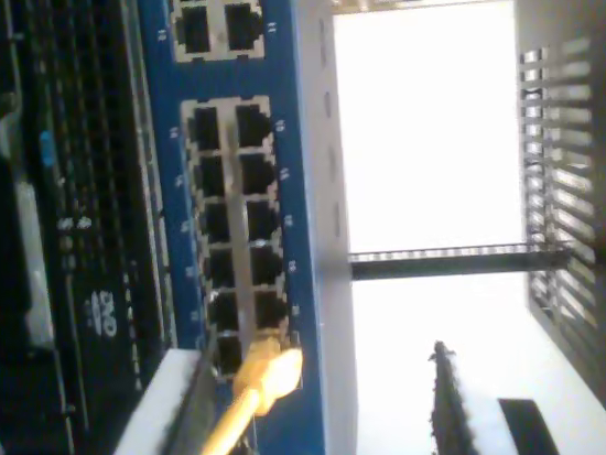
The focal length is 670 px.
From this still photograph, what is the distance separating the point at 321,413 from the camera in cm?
21.1

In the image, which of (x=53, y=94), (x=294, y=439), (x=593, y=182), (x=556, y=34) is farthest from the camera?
(x=556, y=34)

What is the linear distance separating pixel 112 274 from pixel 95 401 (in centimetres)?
4.0

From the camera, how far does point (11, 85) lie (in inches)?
7.34

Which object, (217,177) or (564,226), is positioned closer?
(217,177)

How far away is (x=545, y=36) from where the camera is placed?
46.6 cm

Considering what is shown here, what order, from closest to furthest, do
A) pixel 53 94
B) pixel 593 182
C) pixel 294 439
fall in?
pixel 53 94, pixel 294 439, pixel 593 182

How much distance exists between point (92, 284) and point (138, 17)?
0.077 metres

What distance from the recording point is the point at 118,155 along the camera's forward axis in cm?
19.0

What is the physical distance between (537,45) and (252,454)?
39.3cm

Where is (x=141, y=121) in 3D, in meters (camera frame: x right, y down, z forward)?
(-0.045, -0.030, 0.189)

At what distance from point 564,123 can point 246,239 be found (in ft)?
1.028

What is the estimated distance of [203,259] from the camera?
0.670 feet

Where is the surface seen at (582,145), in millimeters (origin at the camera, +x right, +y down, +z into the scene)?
(171, -50, 407)

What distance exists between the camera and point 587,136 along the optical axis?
1.297 ft

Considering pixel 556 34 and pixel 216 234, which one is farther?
pixel 556 34

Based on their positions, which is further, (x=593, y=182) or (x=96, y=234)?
(x=593, y=182)

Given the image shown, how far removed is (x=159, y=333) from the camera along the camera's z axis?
20.0 cm

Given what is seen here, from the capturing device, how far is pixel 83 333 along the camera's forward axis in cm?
20.1

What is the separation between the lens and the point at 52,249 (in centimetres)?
19.6

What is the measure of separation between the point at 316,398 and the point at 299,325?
0.024 metres

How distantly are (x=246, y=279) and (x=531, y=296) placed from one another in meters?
0.434

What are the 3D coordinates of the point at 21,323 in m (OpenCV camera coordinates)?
(-0.081, 0.028, 0.199)
